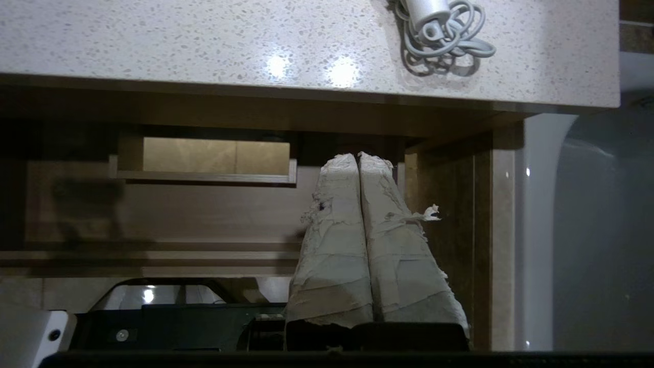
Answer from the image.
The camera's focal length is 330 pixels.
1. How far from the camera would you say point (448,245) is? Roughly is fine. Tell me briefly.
Roughly 773 mm.
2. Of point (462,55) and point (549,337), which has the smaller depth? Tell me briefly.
Closer: point (462,55)
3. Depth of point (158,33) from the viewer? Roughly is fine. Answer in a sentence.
It's roughly 303 mm from the lens.
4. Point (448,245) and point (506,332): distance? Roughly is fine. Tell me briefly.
220 mm or so.
